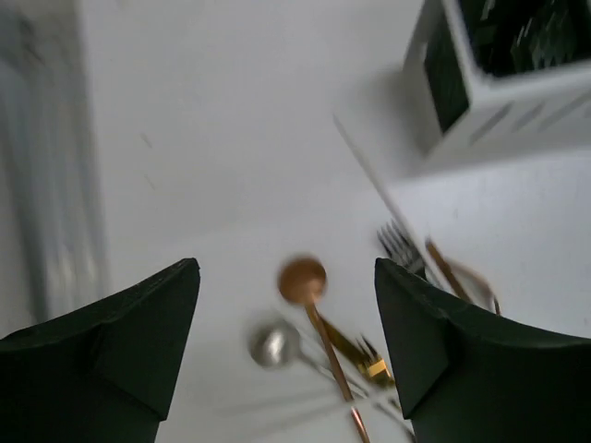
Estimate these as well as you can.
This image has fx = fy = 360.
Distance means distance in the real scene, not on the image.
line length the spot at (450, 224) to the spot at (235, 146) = 235 millimeters.
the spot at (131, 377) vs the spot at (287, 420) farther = The spot at (287, 420).
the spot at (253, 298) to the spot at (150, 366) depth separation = 267 millimeters.
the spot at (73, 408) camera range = 68 millimeters.
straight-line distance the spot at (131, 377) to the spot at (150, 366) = 11 millimeters.
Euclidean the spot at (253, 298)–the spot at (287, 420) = 123 millimeters.
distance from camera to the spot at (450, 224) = 356 millimeters.
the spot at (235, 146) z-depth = 388 millimeters.
